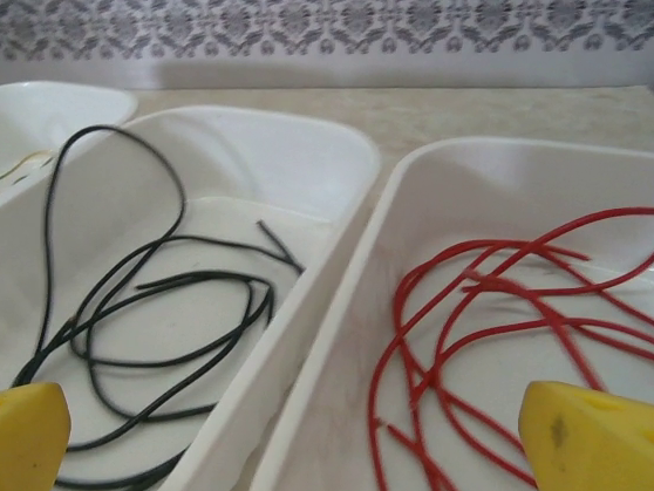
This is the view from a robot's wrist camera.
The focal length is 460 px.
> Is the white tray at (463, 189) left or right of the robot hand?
Hmm, right.
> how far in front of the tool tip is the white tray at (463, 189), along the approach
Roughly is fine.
16 cm or so.
